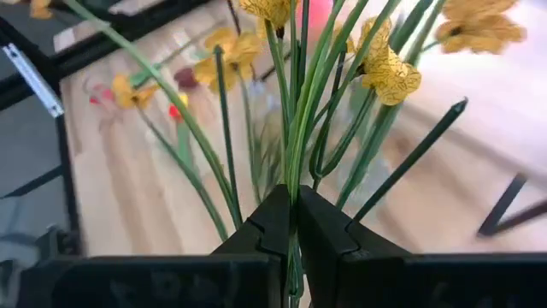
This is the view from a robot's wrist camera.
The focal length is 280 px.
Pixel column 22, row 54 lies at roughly 54 cm from the camera.
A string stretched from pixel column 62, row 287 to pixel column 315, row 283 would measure 6 cm.
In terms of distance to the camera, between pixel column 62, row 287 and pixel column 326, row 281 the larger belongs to pixel column 326, row 281.
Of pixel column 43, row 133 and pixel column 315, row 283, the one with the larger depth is pixel column 43, row 133.
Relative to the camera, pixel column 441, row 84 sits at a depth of 44 cm.
